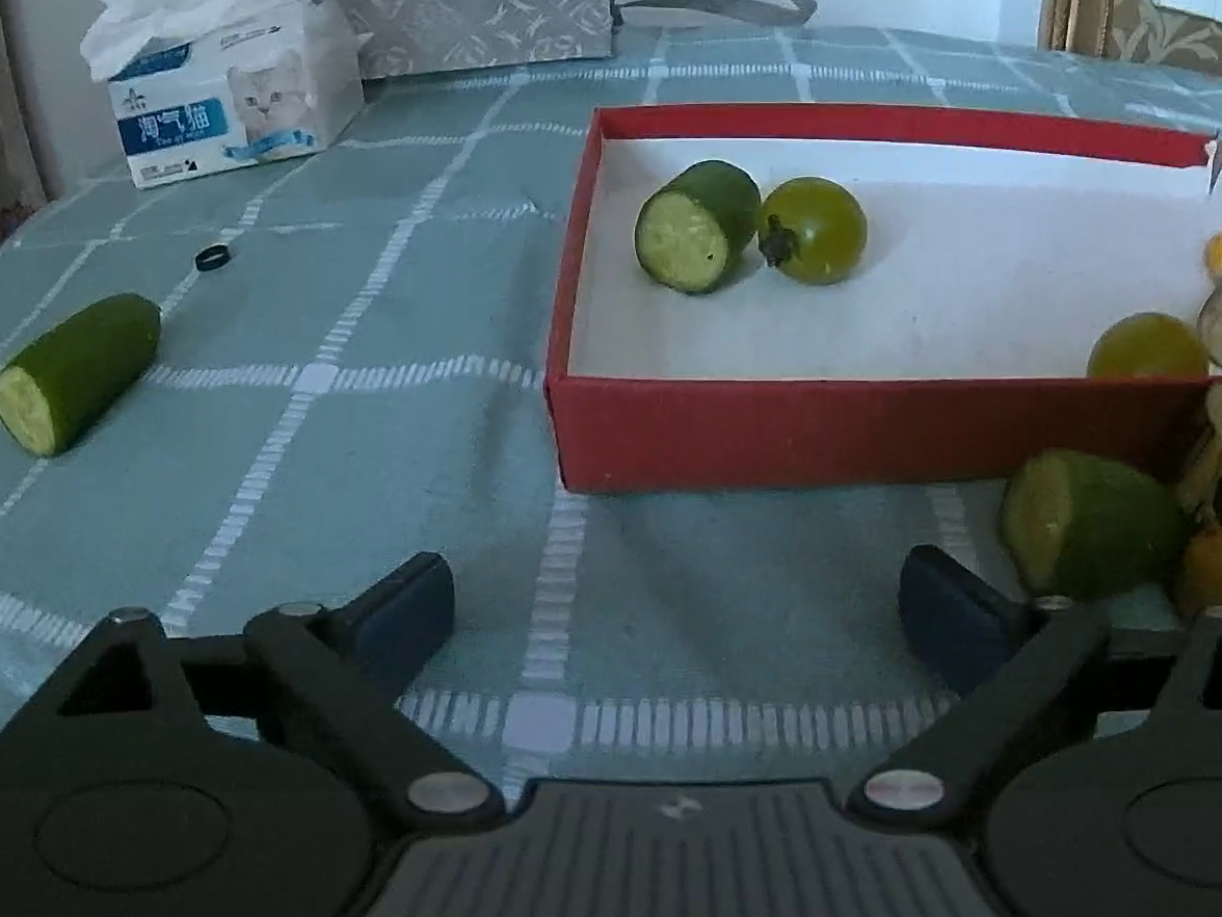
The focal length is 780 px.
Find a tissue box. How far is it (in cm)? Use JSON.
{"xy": [272, 85], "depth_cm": 34.8}
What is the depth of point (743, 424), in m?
0.17
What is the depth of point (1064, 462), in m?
0.14
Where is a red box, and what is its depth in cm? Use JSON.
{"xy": [631, 433], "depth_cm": 16.8}
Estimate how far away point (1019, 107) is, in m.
0.44
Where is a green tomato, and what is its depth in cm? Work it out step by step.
Position in the image: (809, 221)
Edges: (812, 177), (812, 283)
Size in the image = 283 − 177 = 106 px
True size ≈ 3.4 cm
Depth = focal length × true size ÷ size in the image = 780 × 3.4 ÷ 106 = 25.0 cm
